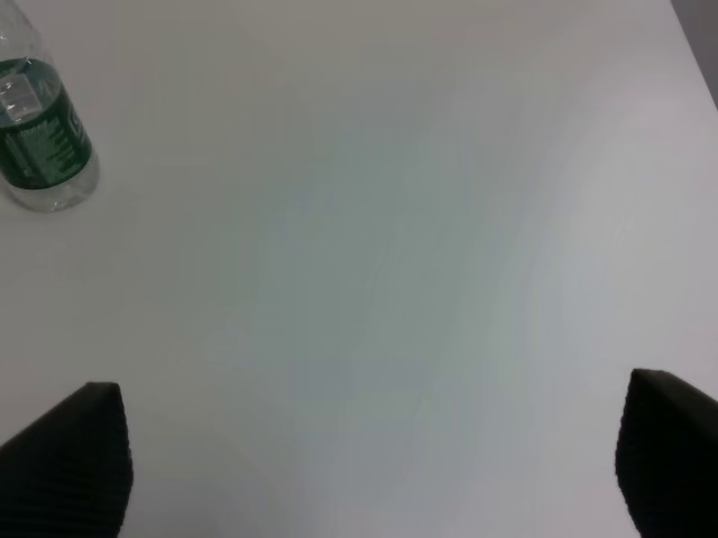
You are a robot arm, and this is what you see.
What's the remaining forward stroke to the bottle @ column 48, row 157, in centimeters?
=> 25.2 centimeters forward.
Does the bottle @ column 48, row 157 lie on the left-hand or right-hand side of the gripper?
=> For the bottle @ column 48, row 157, it's left.
